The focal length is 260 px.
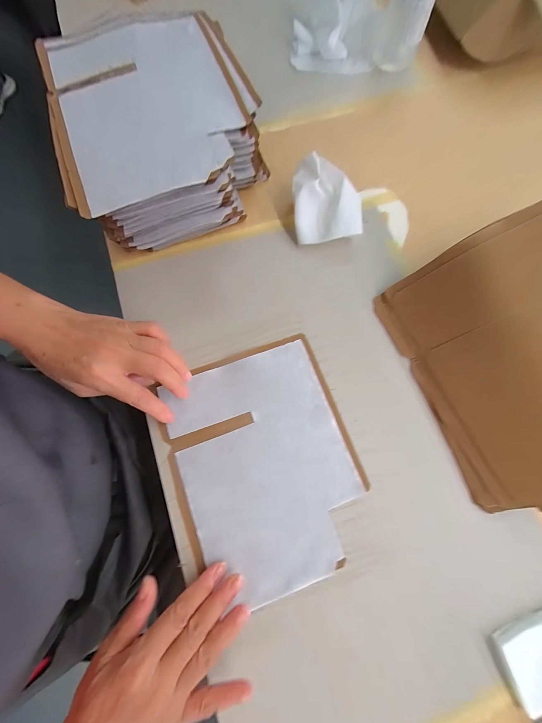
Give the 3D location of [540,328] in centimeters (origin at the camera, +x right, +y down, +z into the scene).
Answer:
(26.3, -3.2, 25.5)

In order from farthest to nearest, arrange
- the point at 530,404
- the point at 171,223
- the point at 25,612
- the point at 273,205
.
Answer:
the point at 273,205 → the point at 171,223 → the point at 530,404 → the point at 25,612

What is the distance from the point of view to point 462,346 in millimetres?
287

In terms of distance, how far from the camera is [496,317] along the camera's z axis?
0.878 feet

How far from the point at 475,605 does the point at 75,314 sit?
1.605 ft

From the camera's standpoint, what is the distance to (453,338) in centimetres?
29.1

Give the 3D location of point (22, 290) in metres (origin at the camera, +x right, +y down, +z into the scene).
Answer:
(-0.229, -0.065, 0.242)

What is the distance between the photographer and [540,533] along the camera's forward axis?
10.98 inches

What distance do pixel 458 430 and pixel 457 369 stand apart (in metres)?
0.07

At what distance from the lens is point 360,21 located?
40.7 cm

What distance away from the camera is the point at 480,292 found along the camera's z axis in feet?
0.90

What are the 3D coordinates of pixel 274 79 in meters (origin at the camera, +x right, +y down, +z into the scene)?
(0.006, -0.517, 0.481)

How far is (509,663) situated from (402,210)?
1.647 ft

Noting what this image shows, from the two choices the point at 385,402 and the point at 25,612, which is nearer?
the point at 25,612

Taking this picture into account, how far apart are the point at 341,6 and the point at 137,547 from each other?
804mm

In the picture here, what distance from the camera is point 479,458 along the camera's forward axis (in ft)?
0.91

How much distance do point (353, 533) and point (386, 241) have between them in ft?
1.17

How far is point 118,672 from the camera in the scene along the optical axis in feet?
0.67

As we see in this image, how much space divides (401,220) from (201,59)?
1.006ft

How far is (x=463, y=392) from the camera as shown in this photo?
287 mm

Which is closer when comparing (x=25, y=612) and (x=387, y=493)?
(x=25, y=612)

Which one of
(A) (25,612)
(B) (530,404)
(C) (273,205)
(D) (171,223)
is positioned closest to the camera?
(A) (25,612)
